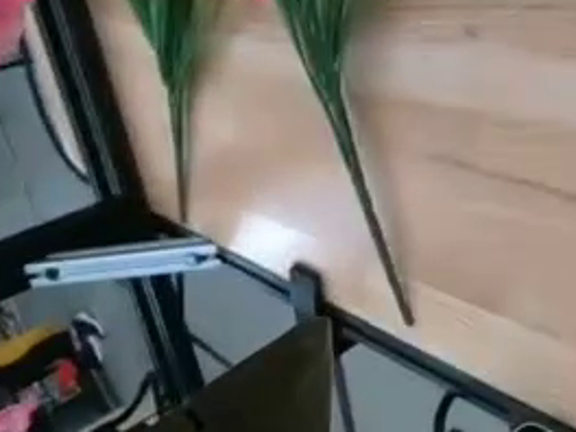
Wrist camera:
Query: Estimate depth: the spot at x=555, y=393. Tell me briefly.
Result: The depth of the spot at x=555, y=393 is 11 inches.
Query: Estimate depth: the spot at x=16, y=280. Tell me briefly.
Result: The depth of the spot at x=16, y=280 is 22 inches.
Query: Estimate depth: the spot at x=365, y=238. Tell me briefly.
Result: The depth of the spot at x=365, y=238 is 14 inches.
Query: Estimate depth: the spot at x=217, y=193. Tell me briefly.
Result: The depth of the spot at x=217, y=193 is 19 inches.
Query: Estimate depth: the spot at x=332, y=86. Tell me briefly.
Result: The depth of the spot at x=332, y=86 is 12 inches.
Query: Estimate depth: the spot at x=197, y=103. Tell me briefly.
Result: The depth of the spot at x=197, y=103 is 18 inches.
